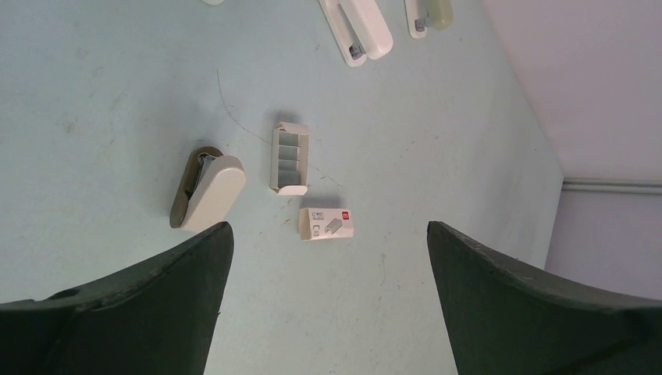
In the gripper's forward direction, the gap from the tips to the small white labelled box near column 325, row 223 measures 9.7 centimetres.
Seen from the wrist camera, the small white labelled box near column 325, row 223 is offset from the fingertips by 0.5 centimetres left.
